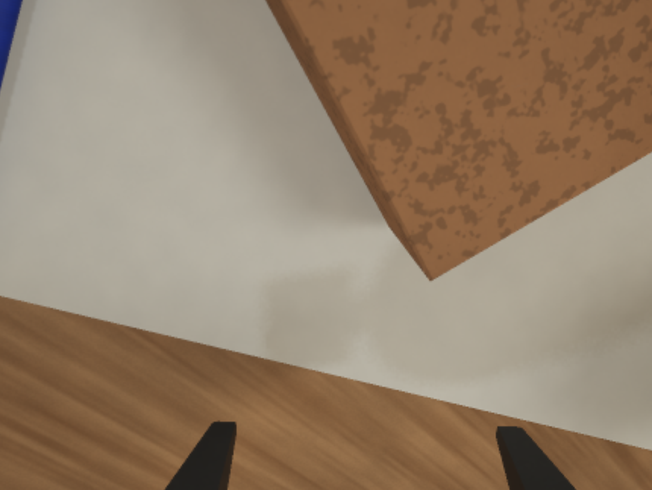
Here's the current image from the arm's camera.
farther item, the spot at column 513, row 363 vs the spot at column 76, row 252: spot at column 513, row 363
the spot at column 299, row 266 depth from viewpoint (centimetres): 16.6
the spot at column 244, row 34 distance to camera (centimetres): 13.3
viewer distance to the spot at column 226, row 346 (centimetres): 17.4
